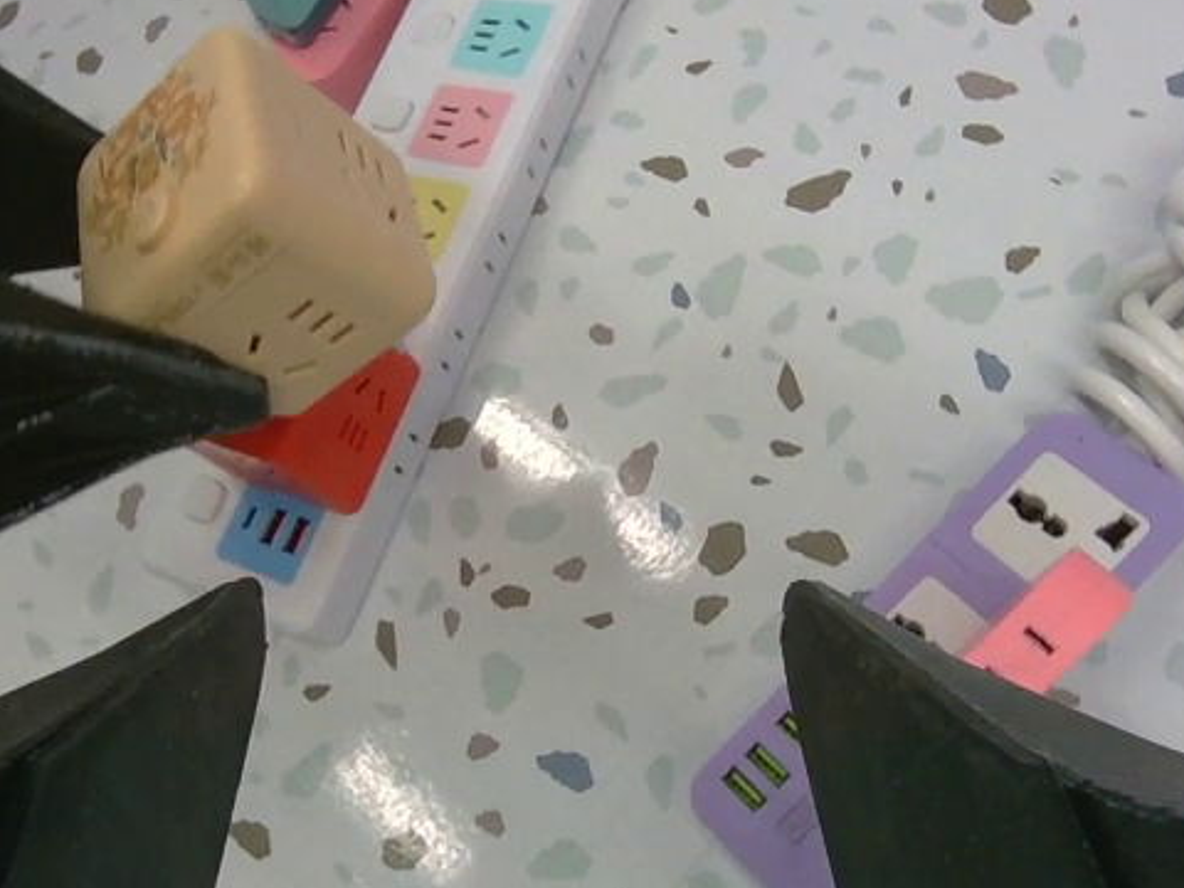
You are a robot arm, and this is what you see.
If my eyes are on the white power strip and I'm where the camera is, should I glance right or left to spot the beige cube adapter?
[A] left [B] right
[A]
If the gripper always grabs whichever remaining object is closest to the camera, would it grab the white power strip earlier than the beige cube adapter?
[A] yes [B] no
[B]
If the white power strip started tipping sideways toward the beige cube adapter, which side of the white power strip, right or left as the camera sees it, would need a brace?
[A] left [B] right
[A]
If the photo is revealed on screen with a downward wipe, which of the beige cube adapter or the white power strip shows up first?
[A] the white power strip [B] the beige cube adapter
[A]
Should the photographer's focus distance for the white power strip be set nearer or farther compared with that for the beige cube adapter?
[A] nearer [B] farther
[B]
